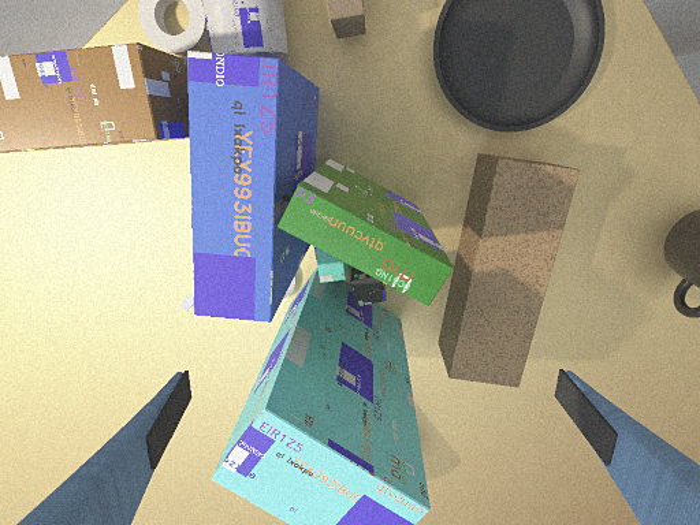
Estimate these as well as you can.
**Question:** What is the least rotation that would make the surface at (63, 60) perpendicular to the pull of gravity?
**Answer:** 0°

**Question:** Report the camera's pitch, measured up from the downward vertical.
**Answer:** 17°

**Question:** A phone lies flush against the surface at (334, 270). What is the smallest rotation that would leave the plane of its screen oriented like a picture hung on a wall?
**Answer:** 90°

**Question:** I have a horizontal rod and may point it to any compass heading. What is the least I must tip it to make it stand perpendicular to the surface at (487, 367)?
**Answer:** 90°

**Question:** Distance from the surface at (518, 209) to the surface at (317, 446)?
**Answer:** 10 in

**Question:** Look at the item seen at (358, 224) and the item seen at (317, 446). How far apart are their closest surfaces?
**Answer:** 3 in

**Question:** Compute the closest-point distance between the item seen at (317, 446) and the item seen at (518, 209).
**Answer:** 2 in

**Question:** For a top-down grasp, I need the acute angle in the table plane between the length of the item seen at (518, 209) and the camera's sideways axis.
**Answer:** 83°

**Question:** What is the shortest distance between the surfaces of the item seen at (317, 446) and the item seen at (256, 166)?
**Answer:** 1 in

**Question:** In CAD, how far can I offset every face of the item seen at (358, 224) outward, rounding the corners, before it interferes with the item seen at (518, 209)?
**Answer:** 2 in

